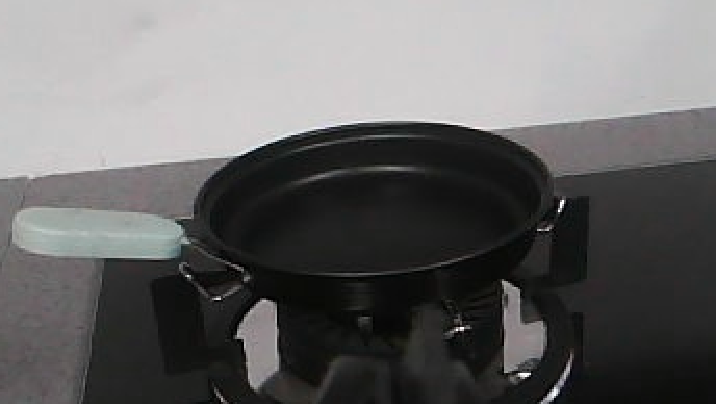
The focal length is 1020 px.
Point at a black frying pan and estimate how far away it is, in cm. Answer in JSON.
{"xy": [359, 215], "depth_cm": 51.4}
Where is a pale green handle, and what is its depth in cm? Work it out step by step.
Pixel: (82, 234)
Edges: (12, 230), (183, 239)
Apparent span = √((183 - 12)² + (239 - 230)²) = 171 px
Actual span ≈ 6.3 cm
Distance from the camera = focal length · actual span / apparent span = 1020 · 6.3 / 171 = 37.6 cm
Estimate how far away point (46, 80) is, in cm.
68.7
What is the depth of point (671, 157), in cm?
71.5
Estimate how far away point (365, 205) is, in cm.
52.2
